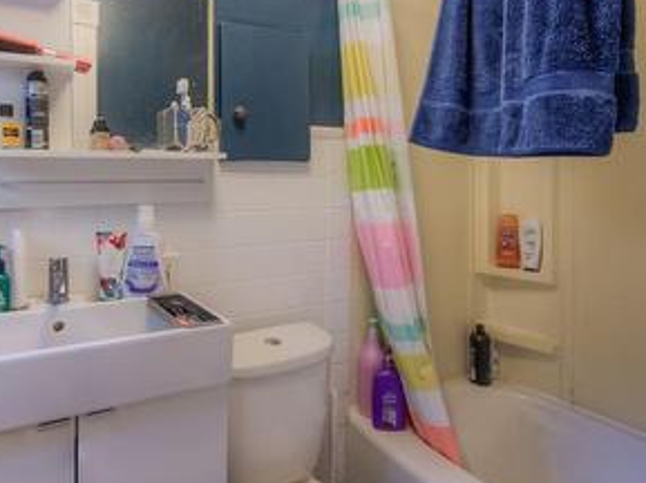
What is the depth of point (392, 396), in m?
1.52
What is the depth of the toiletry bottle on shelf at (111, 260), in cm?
120.9
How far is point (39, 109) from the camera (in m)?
1.12
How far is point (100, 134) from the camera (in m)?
1.21
